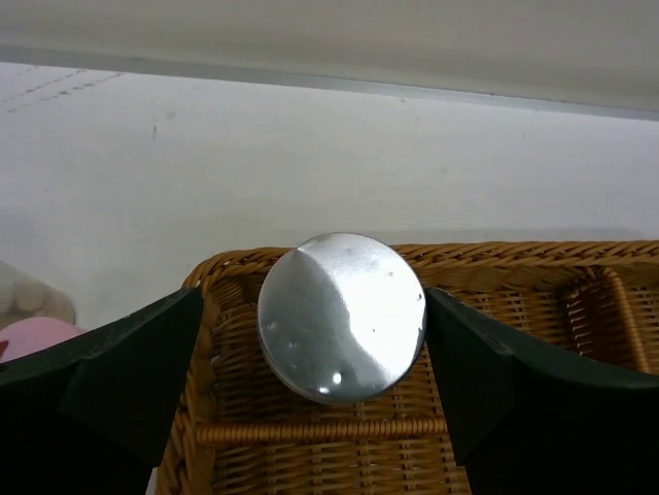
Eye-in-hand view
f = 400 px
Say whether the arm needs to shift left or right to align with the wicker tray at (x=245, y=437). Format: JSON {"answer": "left"}
